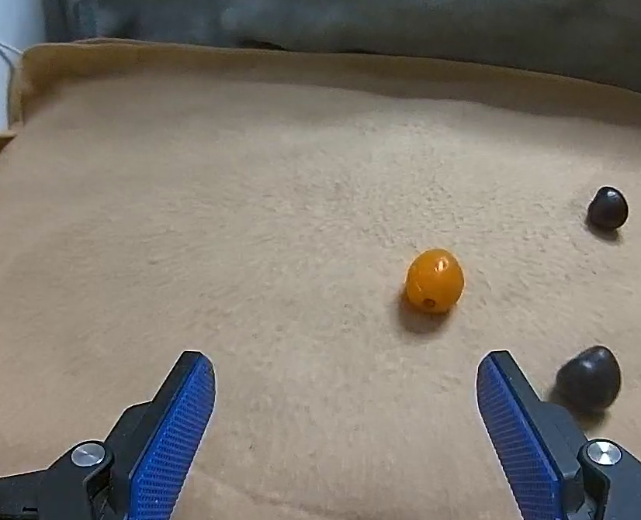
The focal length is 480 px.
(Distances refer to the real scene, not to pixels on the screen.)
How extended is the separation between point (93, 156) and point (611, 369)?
11.15 inches

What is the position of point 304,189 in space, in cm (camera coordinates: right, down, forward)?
(-0.8, -3.6, 24.0)

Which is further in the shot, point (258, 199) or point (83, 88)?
point (83, 88)

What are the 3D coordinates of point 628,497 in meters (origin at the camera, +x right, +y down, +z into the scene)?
(0.050, 0.040, 0.060)

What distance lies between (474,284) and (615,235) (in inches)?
3.86

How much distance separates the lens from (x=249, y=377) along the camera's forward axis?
173 mm

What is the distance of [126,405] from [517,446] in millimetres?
136

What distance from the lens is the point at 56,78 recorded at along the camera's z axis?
0.281 metres

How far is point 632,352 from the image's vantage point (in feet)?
0.586

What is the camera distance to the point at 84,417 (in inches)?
6.18

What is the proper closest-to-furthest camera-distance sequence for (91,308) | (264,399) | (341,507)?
(341,507) < (264,399) < (91,308)

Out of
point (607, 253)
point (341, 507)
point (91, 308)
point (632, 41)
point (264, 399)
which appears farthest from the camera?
point (632, 41)

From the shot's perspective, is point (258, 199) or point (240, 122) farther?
point (240, 122)

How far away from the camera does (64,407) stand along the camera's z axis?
15.9 cm

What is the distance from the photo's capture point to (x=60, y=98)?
284 mm

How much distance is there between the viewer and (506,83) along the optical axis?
0.300m

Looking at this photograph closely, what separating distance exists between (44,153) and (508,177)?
10.97 inches

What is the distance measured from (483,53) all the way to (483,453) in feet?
0.842

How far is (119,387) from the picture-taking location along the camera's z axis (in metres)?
0.167

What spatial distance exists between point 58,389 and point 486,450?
163 mm

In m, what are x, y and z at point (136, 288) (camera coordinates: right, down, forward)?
(-0.080, 0.013, 0.198)

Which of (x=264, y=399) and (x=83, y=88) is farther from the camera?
(x=83, y=88)

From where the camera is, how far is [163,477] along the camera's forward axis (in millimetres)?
82
